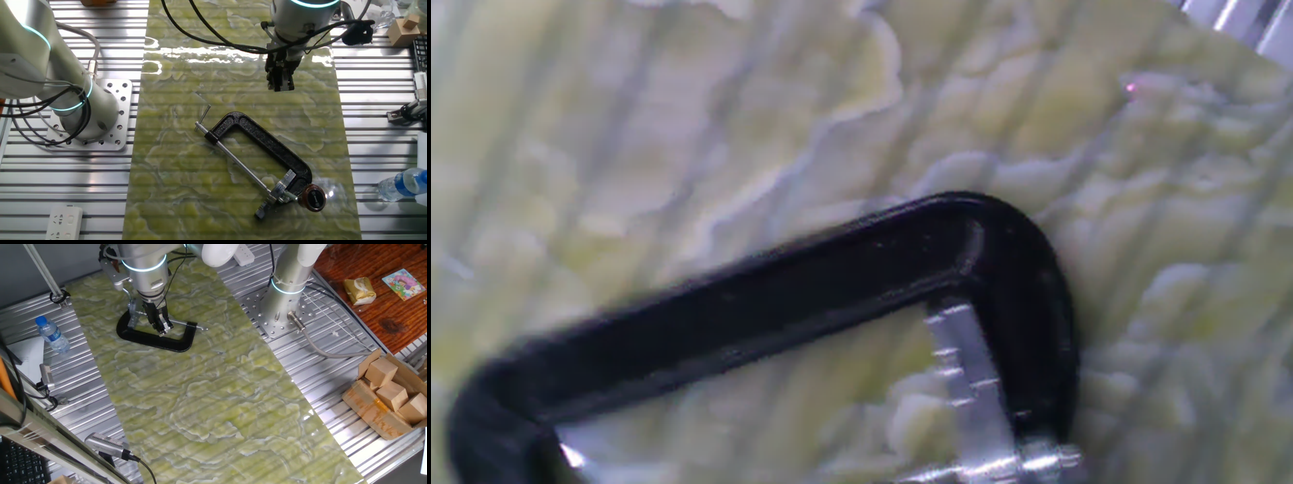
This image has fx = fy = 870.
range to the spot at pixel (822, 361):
0.416 metres
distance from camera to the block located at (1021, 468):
0.338 metres
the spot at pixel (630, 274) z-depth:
0.410 metres
